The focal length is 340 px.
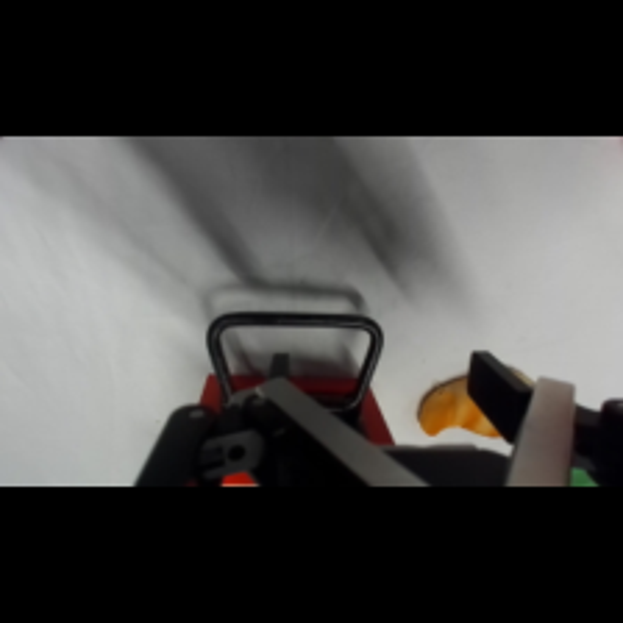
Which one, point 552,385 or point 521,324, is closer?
point 552,385

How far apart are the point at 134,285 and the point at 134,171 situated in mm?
67

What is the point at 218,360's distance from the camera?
19.5cm

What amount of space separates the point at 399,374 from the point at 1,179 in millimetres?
272

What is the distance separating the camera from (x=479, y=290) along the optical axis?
0.231 m

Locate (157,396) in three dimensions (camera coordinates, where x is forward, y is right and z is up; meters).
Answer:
(0.251, -0.116, -0.060)

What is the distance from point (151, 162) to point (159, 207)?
0.075 feet

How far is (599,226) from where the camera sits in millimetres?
216

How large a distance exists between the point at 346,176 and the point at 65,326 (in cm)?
20.1

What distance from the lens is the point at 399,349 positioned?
24.9cm

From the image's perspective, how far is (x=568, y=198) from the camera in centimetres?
20.6

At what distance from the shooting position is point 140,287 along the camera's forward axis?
210 millimetres

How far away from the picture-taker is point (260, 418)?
0.102 meters

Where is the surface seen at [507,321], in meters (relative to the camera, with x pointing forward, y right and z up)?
(0.245, 0.142, -0.004)

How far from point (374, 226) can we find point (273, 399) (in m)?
0.138

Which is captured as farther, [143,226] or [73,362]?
[73,362]

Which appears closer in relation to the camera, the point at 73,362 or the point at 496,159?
the point at 496,159

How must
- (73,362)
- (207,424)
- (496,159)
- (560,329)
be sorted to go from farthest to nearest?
(560,329), (73,362), (496,159), (207,424)

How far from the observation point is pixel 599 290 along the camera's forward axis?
239 mm

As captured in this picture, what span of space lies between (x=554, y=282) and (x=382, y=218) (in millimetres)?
134

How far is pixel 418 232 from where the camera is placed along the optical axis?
20.8 cm

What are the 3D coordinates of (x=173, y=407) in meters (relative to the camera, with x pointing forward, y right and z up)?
(0.257, -0.106, -0.070)

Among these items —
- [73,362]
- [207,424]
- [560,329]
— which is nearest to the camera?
[207,424]
